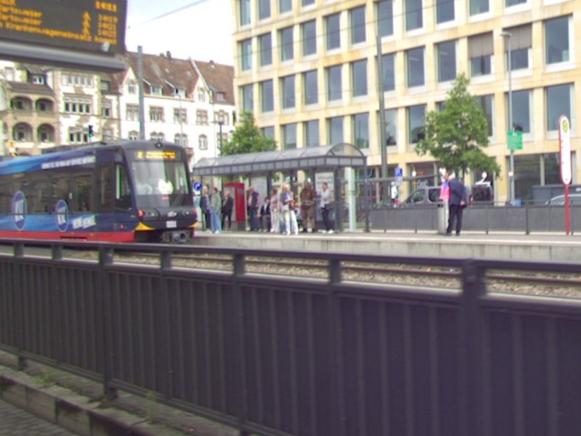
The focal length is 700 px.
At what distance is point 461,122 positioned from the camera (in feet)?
114

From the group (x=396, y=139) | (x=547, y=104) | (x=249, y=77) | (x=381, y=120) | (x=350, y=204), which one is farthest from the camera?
(x=249, y=77)

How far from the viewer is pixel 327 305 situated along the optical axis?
728cm

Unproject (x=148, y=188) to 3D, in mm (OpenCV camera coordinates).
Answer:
(-4205, -882, 22619)

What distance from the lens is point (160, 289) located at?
963 centimetres

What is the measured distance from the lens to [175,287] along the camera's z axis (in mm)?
9742

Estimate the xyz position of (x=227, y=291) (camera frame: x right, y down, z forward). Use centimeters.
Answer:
(-73, 87, 890)

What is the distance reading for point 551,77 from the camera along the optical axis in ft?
123

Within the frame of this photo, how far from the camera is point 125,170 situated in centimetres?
2259

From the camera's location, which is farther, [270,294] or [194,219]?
[194,219]

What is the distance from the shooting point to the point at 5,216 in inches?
1165

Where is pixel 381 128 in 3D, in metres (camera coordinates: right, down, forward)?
(5.44, -5.19, 41.46)

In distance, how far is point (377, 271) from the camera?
1444 cm

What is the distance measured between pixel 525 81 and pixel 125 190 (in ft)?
83.5

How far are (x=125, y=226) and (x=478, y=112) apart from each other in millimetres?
20055

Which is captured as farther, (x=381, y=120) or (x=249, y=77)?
(x=249, y=77)

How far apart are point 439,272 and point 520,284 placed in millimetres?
1823

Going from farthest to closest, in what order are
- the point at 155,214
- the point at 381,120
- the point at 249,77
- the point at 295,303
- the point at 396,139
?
the point at 249,77
the point at 396,139
the point at 381,120
the point at 155,214
the point at 295,303

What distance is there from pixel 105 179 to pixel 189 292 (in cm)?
1459

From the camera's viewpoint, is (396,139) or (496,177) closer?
(496,177)

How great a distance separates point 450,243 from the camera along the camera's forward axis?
15.8 m

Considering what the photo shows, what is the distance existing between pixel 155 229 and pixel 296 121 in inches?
1373

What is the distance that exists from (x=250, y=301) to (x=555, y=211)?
12.9 meters
